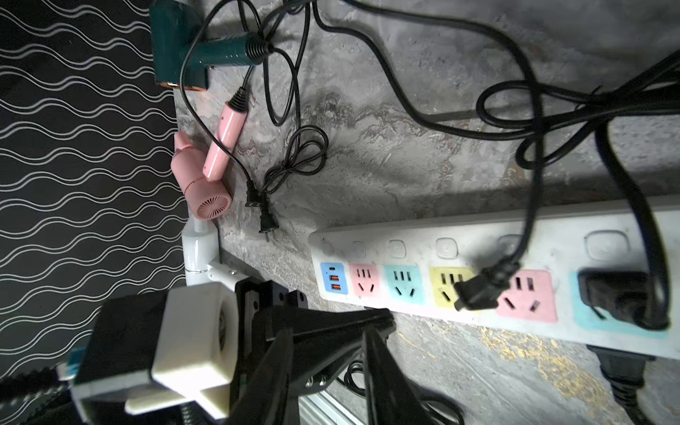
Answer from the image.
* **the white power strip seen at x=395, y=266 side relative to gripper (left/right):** right
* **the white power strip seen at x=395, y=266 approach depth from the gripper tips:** 11 centimeters
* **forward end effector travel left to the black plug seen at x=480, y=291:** 6 centimeters
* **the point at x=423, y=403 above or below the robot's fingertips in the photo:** below
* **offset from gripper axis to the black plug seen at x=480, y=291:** right: 11 centimeters, down: 4 centimeters
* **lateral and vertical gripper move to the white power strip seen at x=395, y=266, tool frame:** right: 6 centimeters, down: 6 centimeters
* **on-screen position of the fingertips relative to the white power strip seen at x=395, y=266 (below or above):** below
